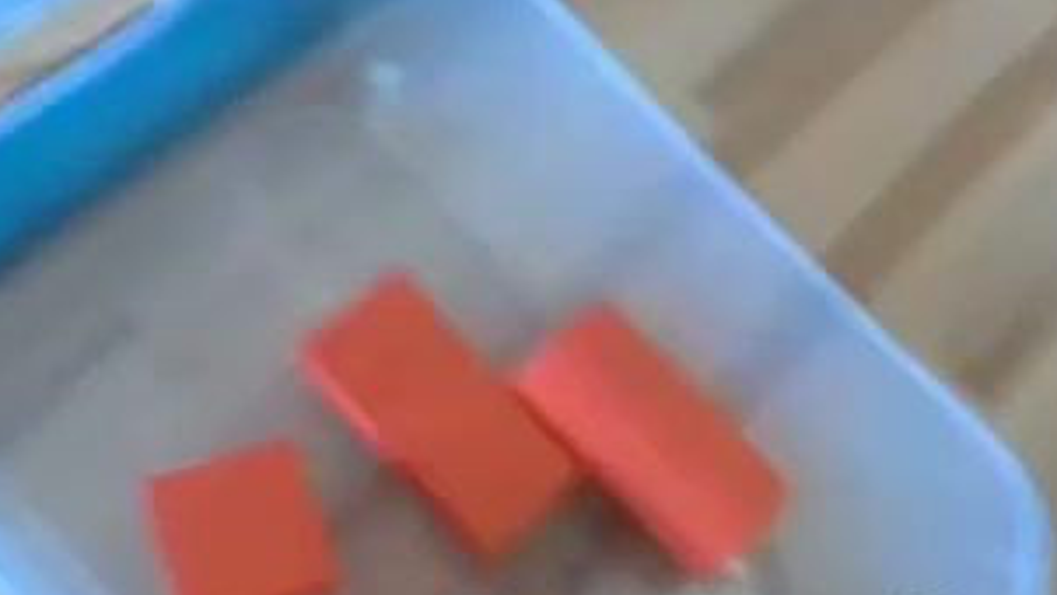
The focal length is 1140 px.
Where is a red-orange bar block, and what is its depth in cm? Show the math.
Pixel: (659, 442)
Edges: (554, 334), (755, 544)
Span in the image = sqrt((755 - 554)^2 + (544 - 334)^2) = 291 px
Real span ≈ 6.2 cm
Depth = focal length * real span / span in the image = 1140 * 6.2 / 291 = 24.3 cm
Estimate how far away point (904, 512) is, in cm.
28.1
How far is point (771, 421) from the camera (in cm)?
28.0
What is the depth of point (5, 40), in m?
0.192
